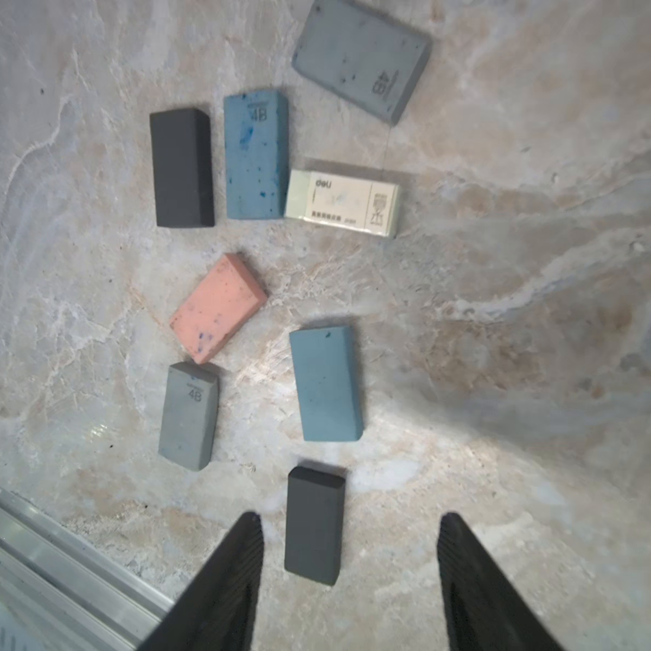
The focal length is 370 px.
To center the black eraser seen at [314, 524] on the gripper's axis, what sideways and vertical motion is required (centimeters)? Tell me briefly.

It's 1.8 centimeters to the left and 5.7 centimeters down.

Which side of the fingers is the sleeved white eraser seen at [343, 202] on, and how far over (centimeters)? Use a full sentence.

Measured sideways from the fingers, the position of the sleeved white eraser seen at [343, 202] is 0.5 centimeters to the left.

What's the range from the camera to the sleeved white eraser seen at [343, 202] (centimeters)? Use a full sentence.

From where the picture was taken, the sleeved white eraser seen at [343, 202] is about 13.5 centimeters away.

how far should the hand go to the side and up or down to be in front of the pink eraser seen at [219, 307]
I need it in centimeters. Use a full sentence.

Lining up the fingers on the pink eraser seen at [219, 307] means moving them 5.9 centimeters to the left and 2.3 centimeters up.

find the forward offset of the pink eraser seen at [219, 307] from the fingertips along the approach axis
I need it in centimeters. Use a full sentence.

The remaining forward travel before the fingers are even with the pink eraser seen at [219, 307] is 8.4 centimeters.

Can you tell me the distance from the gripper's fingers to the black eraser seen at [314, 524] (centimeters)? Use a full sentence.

The black eraser seen at [314, 524] is located 7.4 centimeters from the end effector's fingertips.

